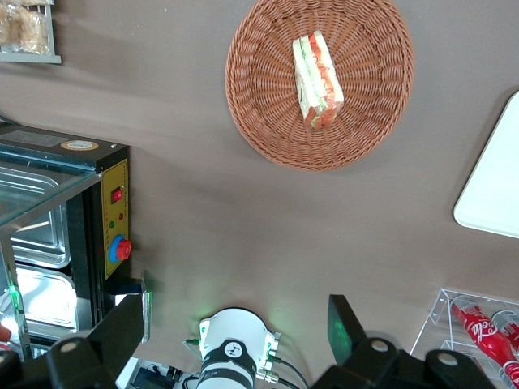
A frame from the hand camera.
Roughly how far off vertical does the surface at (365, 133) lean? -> about 44 degrees
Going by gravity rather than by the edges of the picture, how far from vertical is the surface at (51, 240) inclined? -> about 85 degrees
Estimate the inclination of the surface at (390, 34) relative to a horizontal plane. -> about 61 degrees
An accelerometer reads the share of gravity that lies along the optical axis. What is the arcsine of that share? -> about 67 degrees
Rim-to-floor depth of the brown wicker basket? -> about 5 cm
